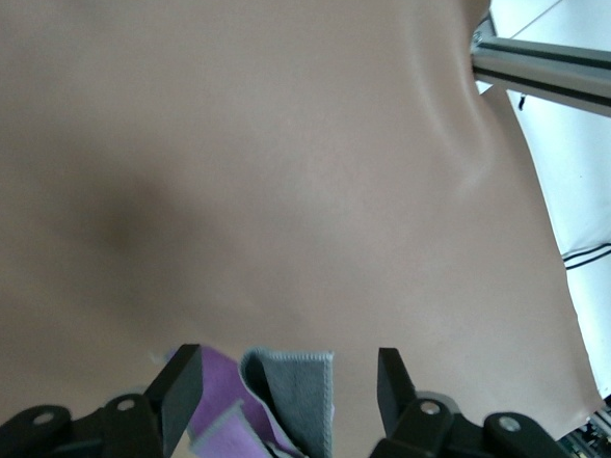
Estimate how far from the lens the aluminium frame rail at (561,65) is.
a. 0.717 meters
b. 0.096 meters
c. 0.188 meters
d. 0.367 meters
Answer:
d
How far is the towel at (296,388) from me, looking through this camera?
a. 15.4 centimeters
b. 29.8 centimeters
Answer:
a
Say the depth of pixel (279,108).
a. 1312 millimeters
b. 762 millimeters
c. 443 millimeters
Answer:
c
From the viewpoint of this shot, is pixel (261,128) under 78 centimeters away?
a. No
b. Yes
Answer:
b
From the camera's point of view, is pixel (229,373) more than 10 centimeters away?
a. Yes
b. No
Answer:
a
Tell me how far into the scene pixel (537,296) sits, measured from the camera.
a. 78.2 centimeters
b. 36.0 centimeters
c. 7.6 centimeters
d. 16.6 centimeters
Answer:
a
